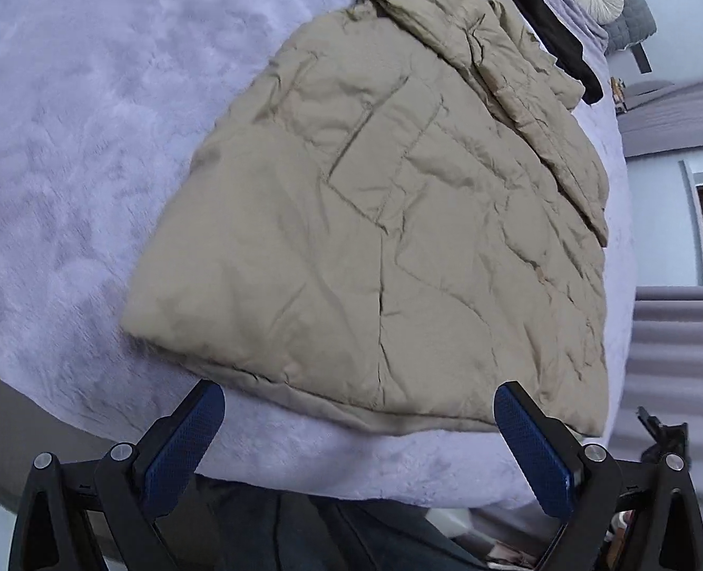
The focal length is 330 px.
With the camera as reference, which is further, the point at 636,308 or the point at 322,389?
the point at 636,308

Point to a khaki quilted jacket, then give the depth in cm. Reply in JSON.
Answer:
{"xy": [398, 224], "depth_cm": 18.8}

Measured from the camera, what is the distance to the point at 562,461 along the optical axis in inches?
2.34

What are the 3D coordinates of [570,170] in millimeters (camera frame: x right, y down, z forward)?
(299, -158, 353)

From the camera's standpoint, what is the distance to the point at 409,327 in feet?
0.590

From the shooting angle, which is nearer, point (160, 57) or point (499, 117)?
point (160, 57)

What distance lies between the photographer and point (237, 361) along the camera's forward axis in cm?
12.0

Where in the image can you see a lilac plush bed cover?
(65, 139)

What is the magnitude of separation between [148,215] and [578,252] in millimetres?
462

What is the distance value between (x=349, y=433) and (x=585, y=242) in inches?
17.02

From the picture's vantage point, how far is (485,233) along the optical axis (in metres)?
0.231

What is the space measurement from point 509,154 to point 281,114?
21.9 centimetres

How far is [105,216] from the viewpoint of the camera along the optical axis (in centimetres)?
11.0

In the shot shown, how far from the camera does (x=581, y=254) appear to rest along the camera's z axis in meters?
0.376

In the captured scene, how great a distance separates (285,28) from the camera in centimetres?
18.6

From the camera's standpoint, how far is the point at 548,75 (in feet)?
1.204

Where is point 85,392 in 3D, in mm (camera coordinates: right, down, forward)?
(-113, 44, 99)

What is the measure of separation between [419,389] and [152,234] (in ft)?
0.514

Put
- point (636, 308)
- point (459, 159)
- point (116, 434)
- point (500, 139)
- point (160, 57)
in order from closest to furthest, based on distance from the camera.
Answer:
point (116, 434)
point (160, 57)
point (459, 159)
point (500, 139)
point (636, 308)
